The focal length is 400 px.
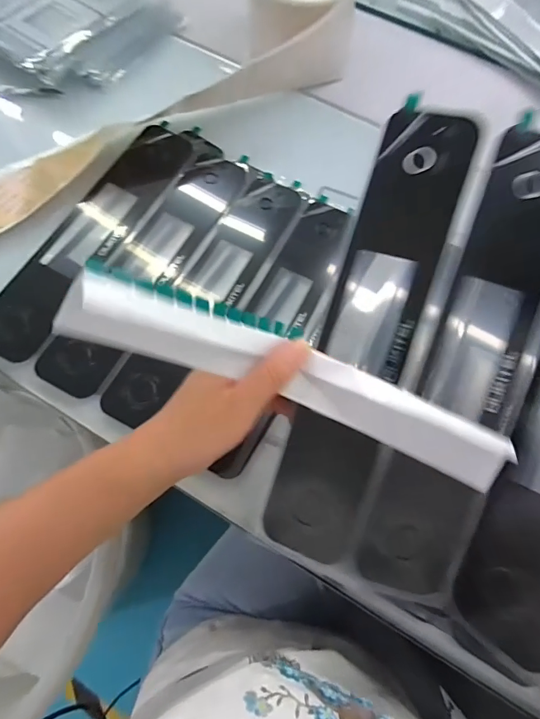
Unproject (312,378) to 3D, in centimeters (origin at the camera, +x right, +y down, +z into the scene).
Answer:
(2.9, 1.3, 27.1)

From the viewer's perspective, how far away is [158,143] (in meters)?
0.469

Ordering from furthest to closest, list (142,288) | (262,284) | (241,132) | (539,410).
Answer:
(241,132) → (262,284) → (539,410) → (142,288)

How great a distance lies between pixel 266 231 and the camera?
0.447 m

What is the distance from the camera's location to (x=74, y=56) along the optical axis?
1.615 ft

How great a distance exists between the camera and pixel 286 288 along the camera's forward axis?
425 mm

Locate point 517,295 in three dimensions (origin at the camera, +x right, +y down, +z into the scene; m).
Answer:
(0.162, -0.042, 0.265)

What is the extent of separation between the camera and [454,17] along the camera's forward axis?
1.949 ft

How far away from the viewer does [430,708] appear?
45.3 cm

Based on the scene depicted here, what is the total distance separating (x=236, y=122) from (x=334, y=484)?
44.3 cm

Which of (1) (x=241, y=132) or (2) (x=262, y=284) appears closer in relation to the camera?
(2) (x=262, y=284)

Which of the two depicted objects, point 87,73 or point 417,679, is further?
point 87,73

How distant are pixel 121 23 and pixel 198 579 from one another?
2.302 ft

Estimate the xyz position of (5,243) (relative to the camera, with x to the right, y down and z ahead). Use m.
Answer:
(-0.278, -0.122, 0.425)

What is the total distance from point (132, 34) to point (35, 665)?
91.3cm

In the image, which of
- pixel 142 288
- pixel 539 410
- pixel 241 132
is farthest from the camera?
pixel 241 132

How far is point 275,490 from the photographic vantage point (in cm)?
29.4

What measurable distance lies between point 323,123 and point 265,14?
0.501 ft

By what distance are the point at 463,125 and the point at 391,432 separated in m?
0.204

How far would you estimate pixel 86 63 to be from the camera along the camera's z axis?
1.655ft

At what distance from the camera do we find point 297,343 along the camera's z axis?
0.874 feet

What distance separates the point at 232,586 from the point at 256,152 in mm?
523
